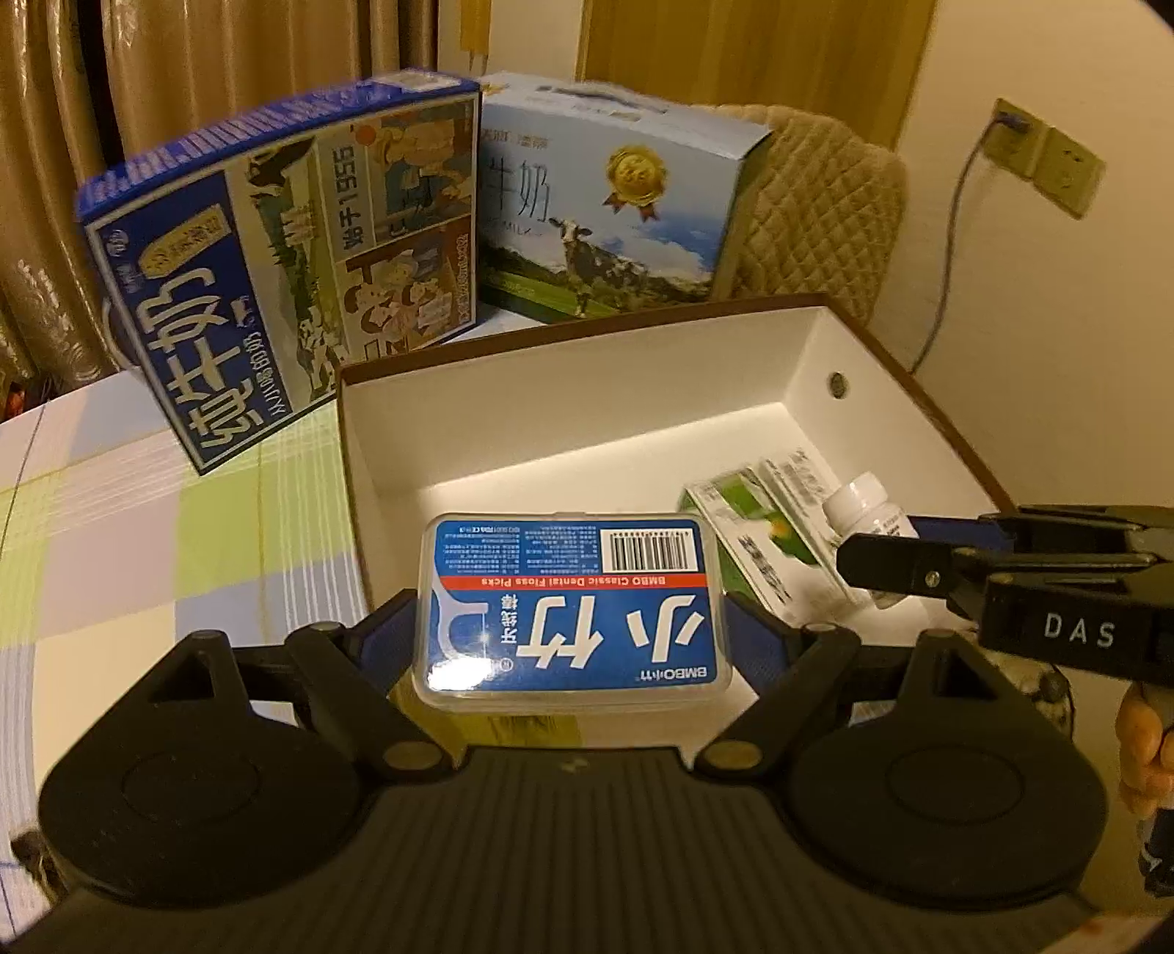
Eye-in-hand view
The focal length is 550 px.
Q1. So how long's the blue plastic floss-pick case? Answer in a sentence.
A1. Based on the photo, the length of the blue plastic floss-pick case is estimated at 0.080 metres.

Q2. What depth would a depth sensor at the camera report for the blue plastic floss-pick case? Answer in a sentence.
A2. The depth of the blue plastic floss-pick case is 0.139 metres.

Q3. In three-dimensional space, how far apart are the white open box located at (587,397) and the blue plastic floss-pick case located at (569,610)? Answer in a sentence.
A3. Between the white open box and the blue plastic floss-pick case, the distance is 0.233 metres.

